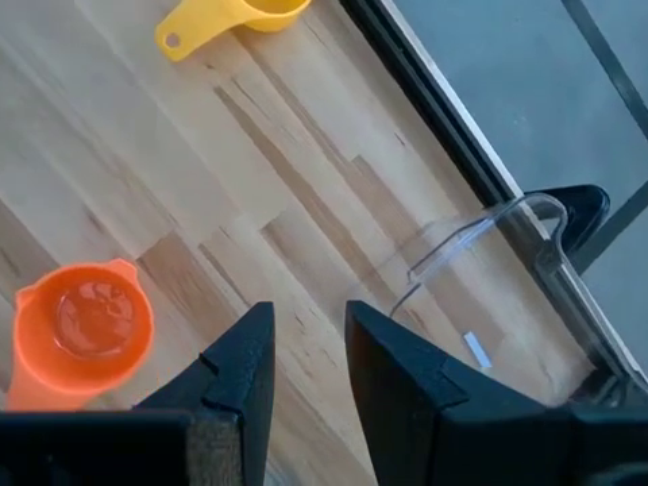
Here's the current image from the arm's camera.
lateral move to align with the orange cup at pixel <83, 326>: 6.1 inches to the left
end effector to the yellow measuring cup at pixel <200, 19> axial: 10.3 inches
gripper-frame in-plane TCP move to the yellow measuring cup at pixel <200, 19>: 2.5 inches to the left, 3.8 inches up
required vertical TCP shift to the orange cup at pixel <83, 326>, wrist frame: 4.6 inches down
